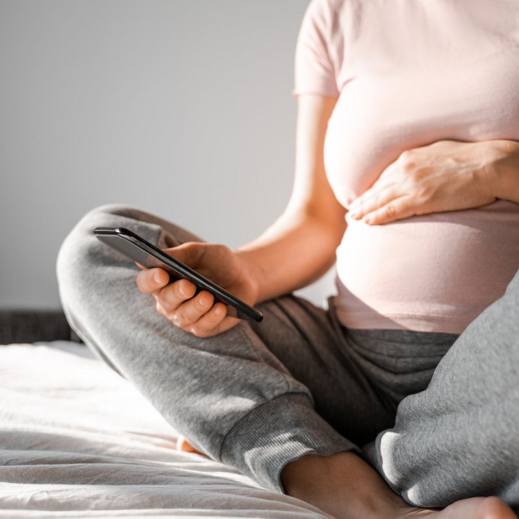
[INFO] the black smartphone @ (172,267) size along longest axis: 14.9 cm
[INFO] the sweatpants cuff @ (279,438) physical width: 9.3 cm
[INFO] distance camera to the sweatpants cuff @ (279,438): 84.5 cm
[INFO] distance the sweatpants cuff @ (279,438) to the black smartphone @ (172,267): 16.2 cm
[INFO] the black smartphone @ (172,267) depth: 82.8 cm
